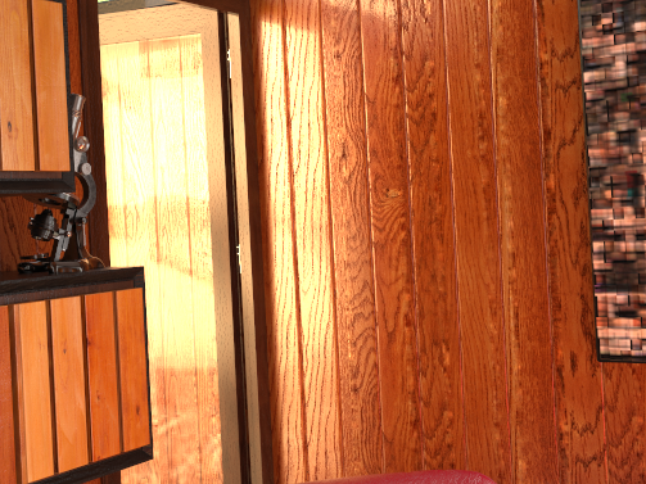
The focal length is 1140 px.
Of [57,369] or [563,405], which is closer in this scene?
[57,369]

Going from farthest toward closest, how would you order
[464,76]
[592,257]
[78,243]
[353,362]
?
1. [353,362]
2. [464,76]
3. [592,257]
4. [78,243]

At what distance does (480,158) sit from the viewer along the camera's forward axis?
2920mm

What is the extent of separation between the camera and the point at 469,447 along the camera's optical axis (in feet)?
9.76

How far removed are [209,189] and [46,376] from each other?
1309mm

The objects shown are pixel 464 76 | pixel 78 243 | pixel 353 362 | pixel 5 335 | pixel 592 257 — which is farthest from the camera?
pixel 353 362

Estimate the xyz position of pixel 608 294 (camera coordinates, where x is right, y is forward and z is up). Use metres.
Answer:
(0.66, 2.72, -0.12)

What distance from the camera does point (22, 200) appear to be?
2398 mm

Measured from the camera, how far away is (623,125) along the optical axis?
268 centimetres

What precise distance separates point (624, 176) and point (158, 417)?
4.89 ft

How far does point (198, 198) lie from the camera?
325cm

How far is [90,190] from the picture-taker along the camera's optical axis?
2.27 metres

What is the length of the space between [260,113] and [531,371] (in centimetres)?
103

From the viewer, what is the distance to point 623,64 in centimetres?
268

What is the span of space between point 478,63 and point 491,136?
0.62ft

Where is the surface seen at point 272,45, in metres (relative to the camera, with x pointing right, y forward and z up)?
(-0.14, 3.19, 0.55)

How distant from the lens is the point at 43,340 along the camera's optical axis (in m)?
1.99

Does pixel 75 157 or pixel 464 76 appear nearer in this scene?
pixel 75 157

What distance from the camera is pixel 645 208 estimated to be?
2.66 m

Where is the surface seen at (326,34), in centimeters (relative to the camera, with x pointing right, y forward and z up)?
(1, 311, 57)

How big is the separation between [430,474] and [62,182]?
3.13ft

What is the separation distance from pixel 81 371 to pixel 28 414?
15 cm

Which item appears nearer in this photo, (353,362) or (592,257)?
(592,257)
